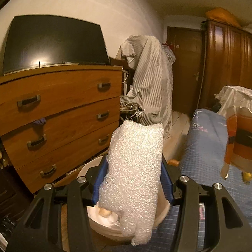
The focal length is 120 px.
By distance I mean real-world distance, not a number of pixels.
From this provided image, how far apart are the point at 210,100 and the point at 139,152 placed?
2165 millimetres

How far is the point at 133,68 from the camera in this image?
128.9cm

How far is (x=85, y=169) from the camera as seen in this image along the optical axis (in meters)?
0.293

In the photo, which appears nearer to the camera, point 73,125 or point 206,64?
point 73,125

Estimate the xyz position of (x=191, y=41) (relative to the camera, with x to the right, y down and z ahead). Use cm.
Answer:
(136.9, -184.7, 180.2)

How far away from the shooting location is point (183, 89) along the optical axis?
230.6 cm

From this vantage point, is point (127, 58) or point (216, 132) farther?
point (127, 58)

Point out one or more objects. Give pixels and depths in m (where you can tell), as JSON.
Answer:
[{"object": "white bin", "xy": [94, 162]}, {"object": "bubble wrap", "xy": [132, 174], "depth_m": 0.080}]

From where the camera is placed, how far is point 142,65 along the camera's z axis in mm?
1182

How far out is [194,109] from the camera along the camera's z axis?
7.619ft

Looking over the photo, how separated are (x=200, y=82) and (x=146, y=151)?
2666 mm

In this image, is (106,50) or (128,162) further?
(106,50)

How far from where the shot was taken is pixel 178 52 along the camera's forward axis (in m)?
2.073

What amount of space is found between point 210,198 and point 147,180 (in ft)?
0.153

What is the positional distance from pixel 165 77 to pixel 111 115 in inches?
42.42

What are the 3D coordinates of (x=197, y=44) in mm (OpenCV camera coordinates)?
(1489, -1772, 1737)

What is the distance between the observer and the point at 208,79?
1.558 m

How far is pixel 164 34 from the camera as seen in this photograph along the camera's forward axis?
2.027 metres
